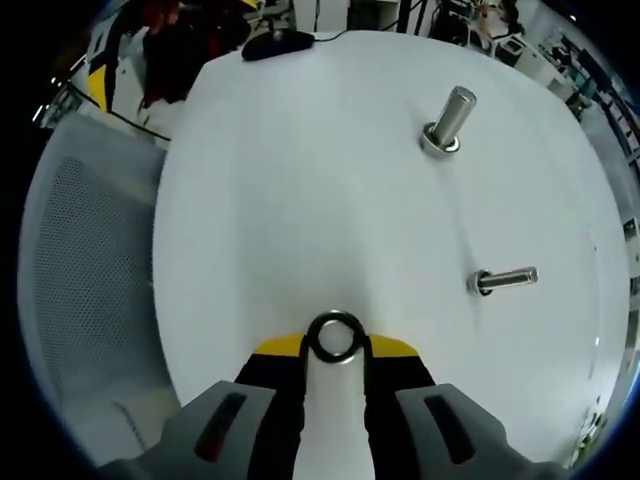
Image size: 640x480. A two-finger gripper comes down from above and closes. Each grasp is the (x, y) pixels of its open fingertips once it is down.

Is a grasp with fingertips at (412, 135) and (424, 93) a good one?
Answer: No

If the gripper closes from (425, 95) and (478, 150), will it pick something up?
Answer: Yes

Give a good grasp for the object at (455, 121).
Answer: [[420, 106], [478, 132]]

